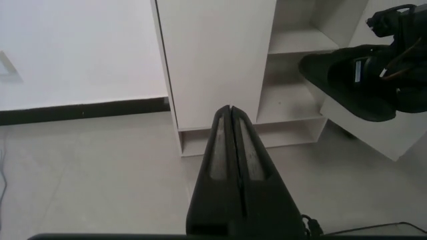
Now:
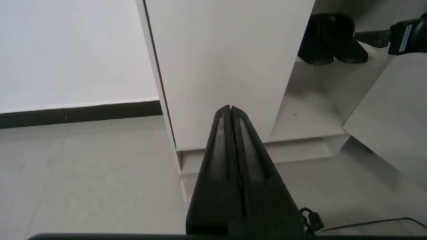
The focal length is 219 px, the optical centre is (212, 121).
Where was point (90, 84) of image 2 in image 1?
[106, 82]
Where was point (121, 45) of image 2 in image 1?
[133, 48]
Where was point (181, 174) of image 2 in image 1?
[182, 156]
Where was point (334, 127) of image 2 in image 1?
[312, 111]
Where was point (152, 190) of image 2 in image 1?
[159, 169]
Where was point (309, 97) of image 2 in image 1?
[290, 89]
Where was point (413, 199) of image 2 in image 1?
[384, 172]
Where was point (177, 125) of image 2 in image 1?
[181, 104]
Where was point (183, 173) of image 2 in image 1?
[185, 155]
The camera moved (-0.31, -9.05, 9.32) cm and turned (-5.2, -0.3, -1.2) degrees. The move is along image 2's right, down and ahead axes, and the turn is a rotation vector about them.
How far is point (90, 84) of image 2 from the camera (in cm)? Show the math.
Same point in image 1: (106, 82)
Lens distortion: small
Without the rotation = (106, 82) rotated by (5.2, 0.3, 1.2) degrees = (106, 59)
Disparity in y = 59 - 84 = -25 px
Pixels from centre = 59 - 121 = -62 px
Depth = (focal length * move down - pixels from centre * move ahead) / disparity = (219 * (-9.05) - (-62) * 9.32) / (-25) = (-1981.95 - (-577.84)) / (-25) = -1404.11 / (-25) = 56.2 cm
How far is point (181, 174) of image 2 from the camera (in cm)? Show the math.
Same point in image 1: (182, 156)
Lens distortion: small
Without the rotation = (182, 156) rotated by (5.2, 0.3, 1.2) degrees = (183, 135)
Disparity in y = 135 - 174 = -39 px
Pixels from centre = 135 - 121 = 14 px
Depth = (focal length * move down - pixels from centre * move ahead) / disparity = (219 * (-9.05) - 14 * 9.32) / (-39) = (-1981.95 - 130.48) / (-39) = -2112.43 / (-39) = 54.2 cm
